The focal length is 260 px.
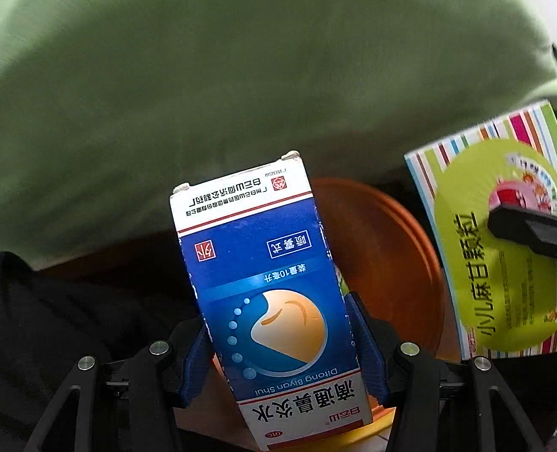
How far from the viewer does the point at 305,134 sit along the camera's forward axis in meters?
0.172

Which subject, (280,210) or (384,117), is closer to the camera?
(280,210)

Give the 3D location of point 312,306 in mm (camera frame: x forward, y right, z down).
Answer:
(91, 12, 29)

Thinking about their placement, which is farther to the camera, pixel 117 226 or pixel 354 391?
pixel 117 226

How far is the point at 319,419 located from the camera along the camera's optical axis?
8.4cm

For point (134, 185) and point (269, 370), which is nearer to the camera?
point (269, 370)

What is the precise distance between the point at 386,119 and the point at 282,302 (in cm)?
16.1

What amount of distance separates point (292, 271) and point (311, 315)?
18mm

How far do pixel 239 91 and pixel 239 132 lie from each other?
0.110 feet

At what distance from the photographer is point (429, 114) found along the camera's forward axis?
181mm

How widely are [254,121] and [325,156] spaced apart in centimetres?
8.2

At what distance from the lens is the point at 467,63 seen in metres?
0.125

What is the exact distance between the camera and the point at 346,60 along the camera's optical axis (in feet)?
0.381

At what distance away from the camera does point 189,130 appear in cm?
13.3

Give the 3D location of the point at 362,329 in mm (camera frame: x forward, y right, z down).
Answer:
(88, 31, 38)

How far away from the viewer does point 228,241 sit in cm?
9.2

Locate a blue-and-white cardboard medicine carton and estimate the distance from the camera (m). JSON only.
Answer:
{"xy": [263, 281], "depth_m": 0.091}

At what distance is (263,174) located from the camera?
9.5 centimetres
